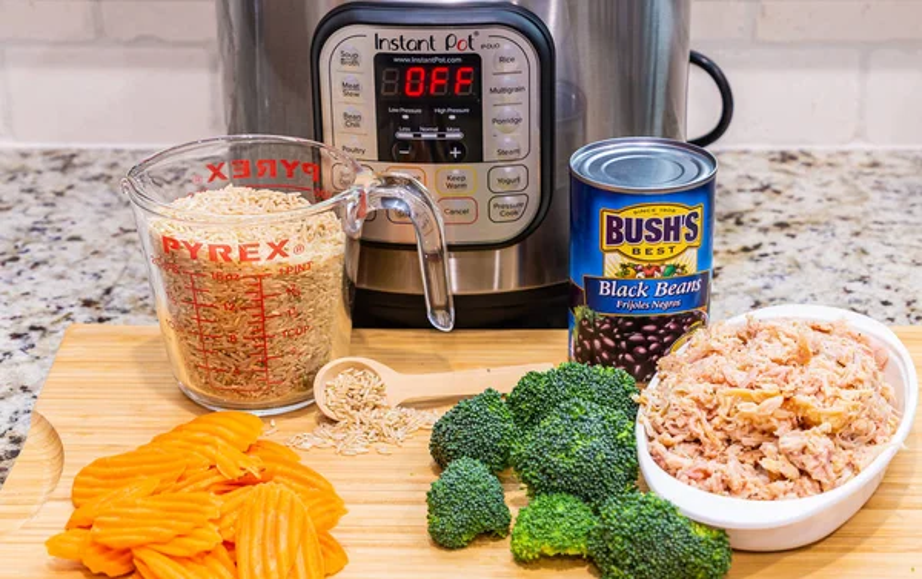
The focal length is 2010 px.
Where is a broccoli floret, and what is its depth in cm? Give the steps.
Pixel: (570, 387)
Edge pixels: (507, 398), (635, 384)
Span in pixels = √((635 - 507)² + (398 - 384)²) = 129 px
Physical span ≈ 6.2 cm
Depth = focal length × physical span / span in pixels = 2010 × 6.2 / 129 = 96.6 cm
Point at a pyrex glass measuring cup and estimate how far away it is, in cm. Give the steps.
Pixel: (266, 261)
Edge pixels: (159, 307), (426, 194)
Span in pixels = √((426 - 159)² + (307 - 194)²) = 290 px
Physical span ≈ 14.3 cm
Depth = focal length × physical span / span in pixels = 2010 × 14.3 / 290 = 99.1 cm
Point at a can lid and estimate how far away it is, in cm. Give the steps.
Pixel: (643, 165)
Edge pixels: (570, 163), (716, 166)
Span in pixels = √((716 - 570)² + (166 - 163)²) = 146 px
Physical span ≈ 7.2 cm
Depth = focal length × physical span / span in pixels = 2010 × 7.2 / 146 = 99.1 cm
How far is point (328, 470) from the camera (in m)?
0.962
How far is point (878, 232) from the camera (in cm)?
121.3
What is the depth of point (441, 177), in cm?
101.9
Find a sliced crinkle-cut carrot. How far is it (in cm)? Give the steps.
Pixel: (154, 519)
Edge pixels: (91, 532), (218, 504)
Span in pixels = √((218 - 91)² + (532 - 504)²) = 130 px
Physical span ≈ 5.7 cm
Depth = focal length × physical span / span in pixels = 2010 × 5.7 / 130 = 88.1 cm
